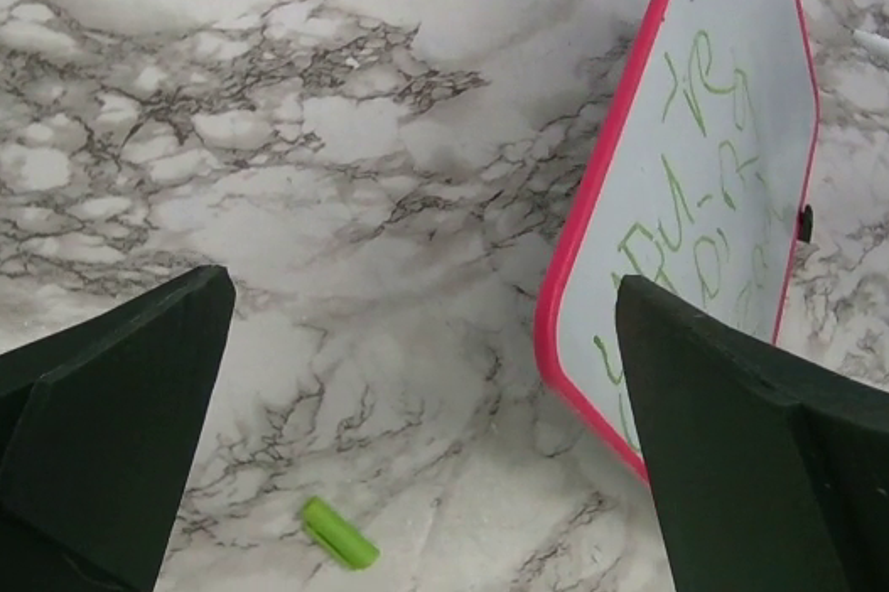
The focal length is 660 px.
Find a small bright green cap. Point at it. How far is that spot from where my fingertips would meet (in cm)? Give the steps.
Where the fingertips would meet: pixel (414, 292), depth ≈ 14.9 cm
Small bright green cap: pixel (339, 535), depth ≈ 30.8 cm
Forward = object depth − fingertip depth = 30.8 − 14.9 = 15.9 cm
Right of the fingertips ≈ -4.2 cm
Down from the fingertips ≈ 13.5 cm
Straight-line distance = √(forward² + right² + down²) = √(15.9² + (-4.2)² + 13.5²) = 21.3 cm
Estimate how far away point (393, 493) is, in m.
0.333
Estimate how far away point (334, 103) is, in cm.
37.9
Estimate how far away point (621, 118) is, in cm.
24.0
